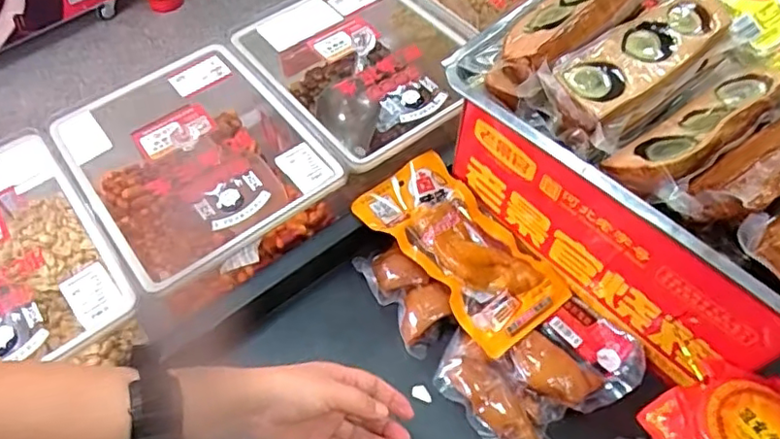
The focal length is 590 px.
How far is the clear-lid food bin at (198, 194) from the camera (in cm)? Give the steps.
Opposite edges: (111, 241), (303, 125)
Physical size: about 27.8 cm
Apparent size = sqrt((303 - 111)^2 + (241 - 125)^2) = 224 px
Depth = focal length * physical size / apparent size = 590 * 27.8 / 224 = 73.2 cm
